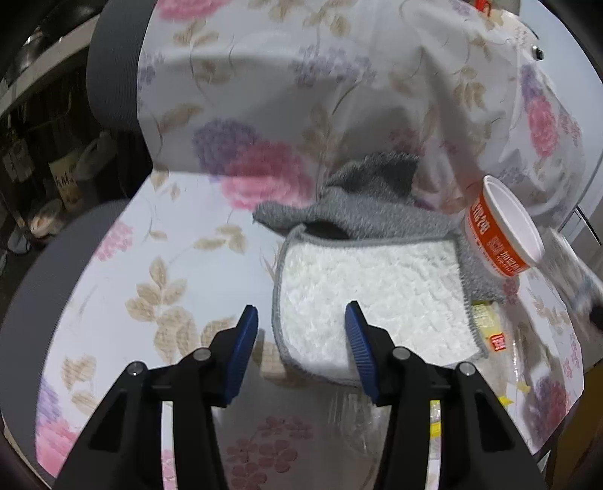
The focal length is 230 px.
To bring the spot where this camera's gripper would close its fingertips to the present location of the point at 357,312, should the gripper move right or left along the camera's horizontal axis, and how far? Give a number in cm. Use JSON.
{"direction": "right", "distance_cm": 2.8}

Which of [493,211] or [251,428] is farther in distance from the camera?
[493,211]

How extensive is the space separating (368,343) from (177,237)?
19.0cm

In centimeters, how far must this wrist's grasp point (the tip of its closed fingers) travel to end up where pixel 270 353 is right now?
3.6

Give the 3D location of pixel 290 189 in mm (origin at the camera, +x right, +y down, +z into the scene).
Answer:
(-12, -75, 262)

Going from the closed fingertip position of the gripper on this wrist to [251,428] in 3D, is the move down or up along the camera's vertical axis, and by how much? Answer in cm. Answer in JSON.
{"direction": "down", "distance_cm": 6.6}

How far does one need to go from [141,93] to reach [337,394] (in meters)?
0.32

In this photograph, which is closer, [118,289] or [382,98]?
[118,289]

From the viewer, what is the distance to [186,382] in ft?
0.20

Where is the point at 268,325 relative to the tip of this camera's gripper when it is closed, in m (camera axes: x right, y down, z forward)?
(-0.022, 0.015, 0.023)

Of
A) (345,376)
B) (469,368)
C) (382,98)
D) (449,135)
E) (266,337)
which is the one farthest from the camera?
(449,135)

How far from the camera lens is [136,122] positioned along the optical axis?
182 millimetres

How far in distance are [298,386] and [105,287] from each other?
0.17m

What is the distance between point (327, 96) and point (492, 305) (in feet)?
0.76

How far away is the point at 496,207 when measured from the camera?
0.597ft

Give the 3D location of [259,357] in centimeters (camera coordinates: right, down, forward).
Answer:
(-2.6, 6.6, 13.7)

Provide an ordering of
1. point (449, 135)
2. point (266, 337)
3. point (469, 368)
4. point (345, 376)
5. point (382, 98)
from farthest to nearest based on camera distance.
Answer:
1. point (449, 135)
2. point (382, 98)
3. point (266, 337)
4. point (345, 376)
5. point (469, 368)

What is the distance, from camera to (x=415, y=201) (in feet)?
0.90

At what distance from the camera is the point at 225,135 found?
0.21 metres

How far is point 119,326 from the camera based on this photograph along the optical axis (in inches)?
5.04

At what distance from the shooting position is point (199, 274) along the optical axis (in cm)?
17.7

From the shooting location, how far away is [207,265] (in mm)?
183

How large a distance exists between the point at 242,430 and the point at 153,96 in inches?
11.73

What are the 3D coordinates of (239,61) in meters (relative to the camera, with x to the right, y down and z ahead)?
(-0.055, -0.173, 0.150)

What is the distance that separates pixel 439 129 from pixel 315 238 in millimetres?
195

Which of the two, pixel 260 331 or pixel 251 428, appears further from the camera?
pixel 260 331

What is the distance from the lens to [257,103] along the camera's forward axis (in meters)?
0.18
